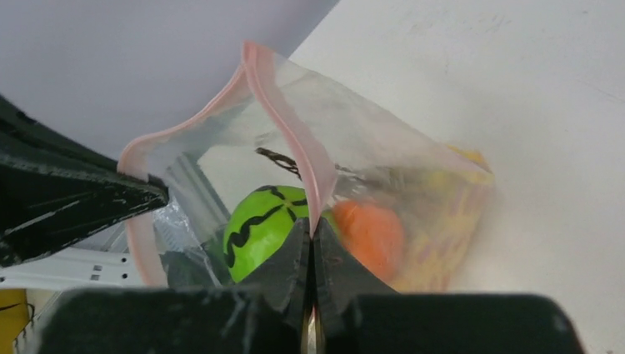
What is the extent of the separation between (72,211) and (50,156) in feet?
0.101

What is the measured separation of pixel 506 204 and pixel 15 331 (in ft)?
8.869

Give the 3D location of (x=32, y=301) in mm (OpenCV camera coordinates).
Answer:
(-1777, 792, 2224)

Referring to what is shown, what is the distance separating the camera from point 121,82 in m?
0.583

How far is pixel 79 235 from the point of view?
19.5cm

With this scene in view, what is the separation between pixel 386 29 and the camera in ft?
1.853

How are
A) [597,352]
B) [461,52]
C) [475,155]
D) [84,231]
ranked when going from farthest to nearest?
1. [461,52]
2. [475,155]
3. [597,352]
4. [84,231]

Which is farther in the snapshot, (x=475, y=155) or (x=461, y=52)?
(x=461, y=52)

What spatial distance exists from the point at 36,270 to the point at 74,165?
0.292m

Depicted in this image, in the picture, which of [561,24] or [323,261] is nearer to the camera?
[323,261]

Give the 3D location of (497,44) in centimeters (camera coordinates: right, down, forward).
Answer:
(24.4, -17.6, 47.1)

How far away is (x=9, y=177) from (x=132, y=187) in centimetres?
5.2

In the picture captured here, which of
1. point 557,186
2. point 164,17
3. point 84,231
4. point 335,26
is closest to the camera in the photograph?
point 84,231

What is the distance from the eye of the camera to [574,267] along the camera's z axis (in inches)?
13.82

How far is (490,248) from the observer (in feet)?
1.288

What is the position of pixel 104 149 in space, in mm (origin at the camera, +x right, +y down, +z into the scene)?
(-383, -51, 650)

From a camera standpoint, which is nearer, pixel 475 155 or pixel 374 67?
pixel 475 155

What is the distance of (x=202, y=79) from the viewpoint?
0.649m

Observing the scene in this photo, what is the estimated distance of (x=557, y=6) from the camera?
449mm

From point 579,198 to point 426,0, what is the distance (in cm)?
36.1

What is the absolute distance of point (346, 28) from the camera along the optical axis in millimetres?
606

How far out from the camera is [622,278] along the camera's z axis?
33.1 cm

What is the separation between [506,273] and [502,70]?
25.5 cm
